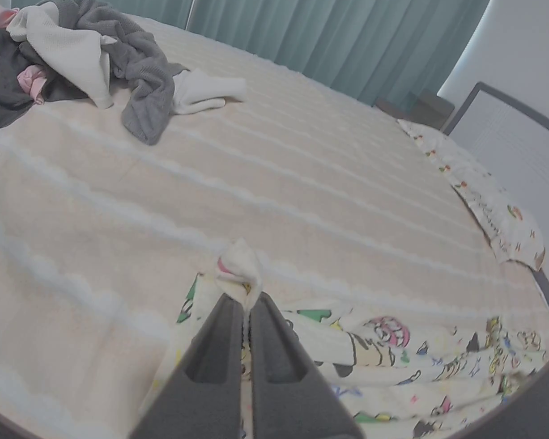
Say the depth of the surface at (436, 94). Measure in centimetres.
122.2 centimetres
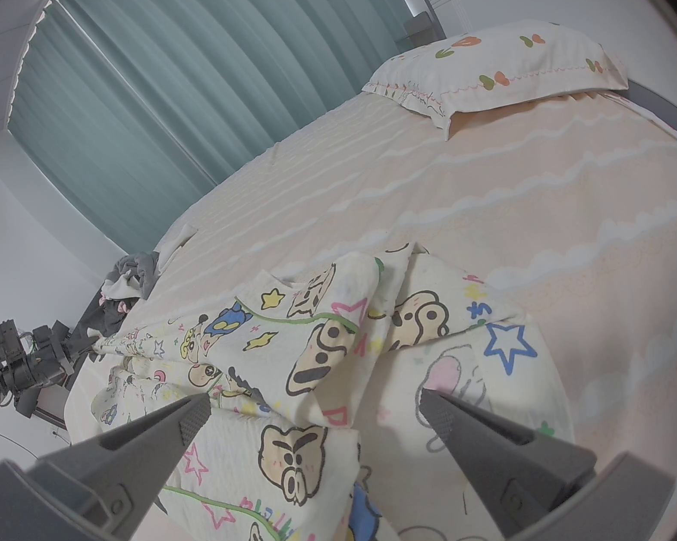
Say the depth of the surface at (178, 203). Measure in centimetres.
156.1 centimetres
